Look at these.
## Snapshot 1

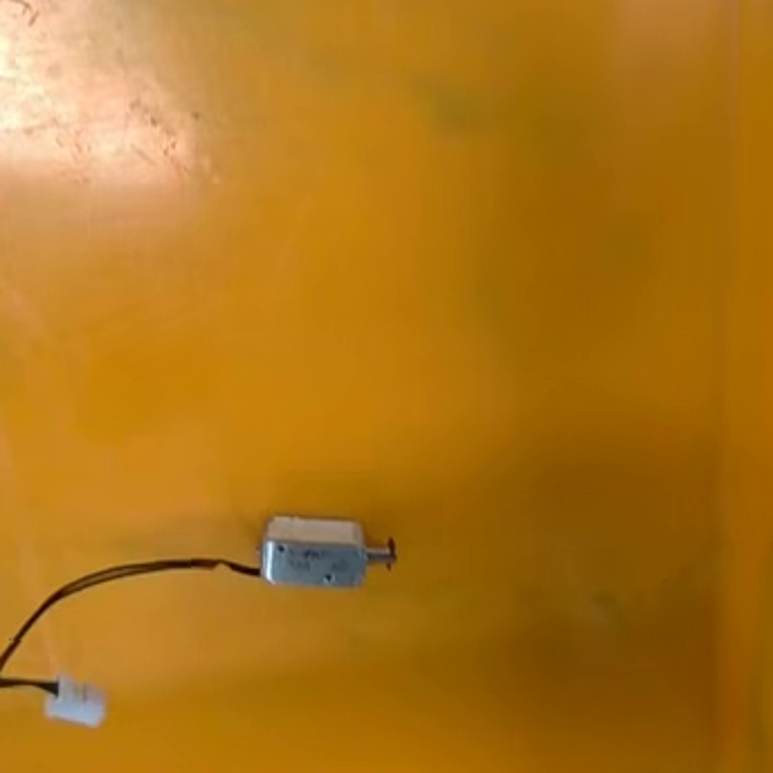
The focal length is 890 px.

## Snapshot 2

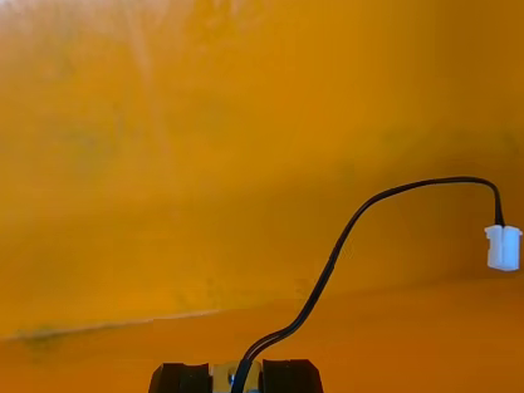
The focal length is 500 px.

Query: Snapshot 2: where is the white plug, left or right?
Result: right
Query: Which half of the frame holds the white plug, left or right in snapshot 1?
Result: left
